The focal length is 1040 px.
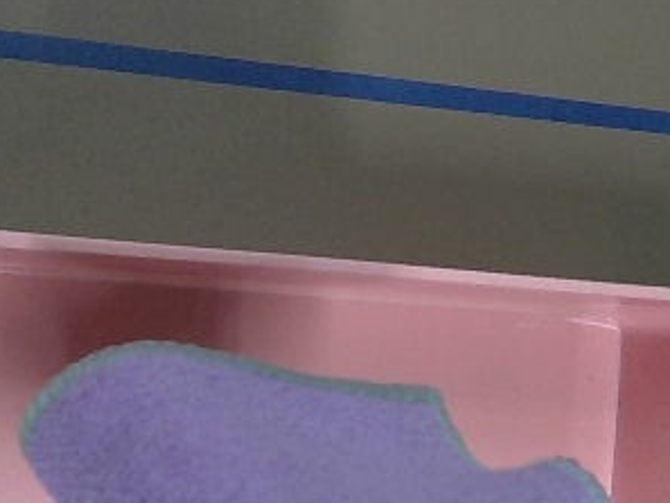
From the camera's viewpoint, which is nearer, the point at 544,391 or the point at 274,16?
the point at 274,16

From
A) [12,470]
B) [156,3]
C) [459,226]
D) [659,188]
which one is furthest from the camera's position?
[659,188]

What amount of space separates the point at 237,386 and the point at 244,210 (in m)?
0.234

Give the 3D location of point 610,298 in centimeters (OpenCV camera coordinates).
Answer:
(9.4, 1.6, 36.4)

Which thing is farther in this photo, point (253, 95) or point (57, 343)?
point (253, 95)

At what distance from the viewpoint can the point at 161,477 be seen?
169mm

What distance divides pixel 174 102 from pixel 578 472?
0.264 meters

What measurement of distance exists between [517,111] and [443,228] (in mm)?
61

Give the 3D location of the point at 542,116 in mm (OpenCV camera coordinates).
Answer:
(89, -58, 454)

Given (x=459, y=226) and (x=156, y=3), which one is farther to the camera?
(x=459, y=226)

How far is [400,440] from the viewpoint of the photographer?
0.181m

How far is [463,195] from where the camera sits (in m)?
0.442

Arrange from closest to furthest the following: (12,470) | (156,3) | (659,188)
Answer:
(12,470), (156,3), (659,188)

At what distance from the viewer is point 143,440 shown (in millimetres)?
172

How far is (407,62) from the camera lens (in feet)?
1.426

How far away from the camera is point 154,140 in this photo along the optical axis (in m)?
0.400

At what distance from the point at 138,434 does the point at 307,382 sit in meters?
0.034

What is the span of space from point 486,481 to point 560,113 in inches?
11.99

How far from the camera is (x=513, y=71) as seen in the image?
17.74 inches

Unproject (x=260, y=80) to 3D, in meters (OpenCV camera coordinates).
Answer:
(-0.030, -0.068, 0.414)

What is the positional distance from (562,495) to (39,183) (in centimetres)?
26.6

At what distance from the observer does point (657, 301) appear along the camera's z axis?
36.2cm

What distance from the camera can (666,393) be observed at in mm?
434
